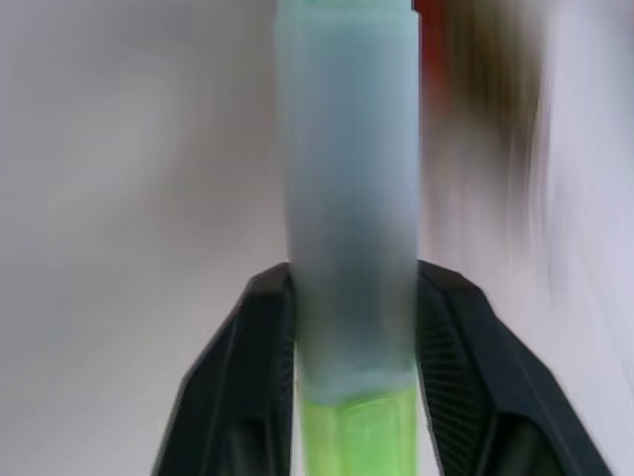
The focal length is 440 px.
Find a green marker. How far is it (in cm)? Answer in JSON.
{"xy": [346, 25], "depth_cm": 7.5}
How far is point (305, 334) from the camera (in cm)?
8.7
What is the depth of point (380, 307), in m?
0.085
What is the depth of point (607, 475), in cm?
5.5
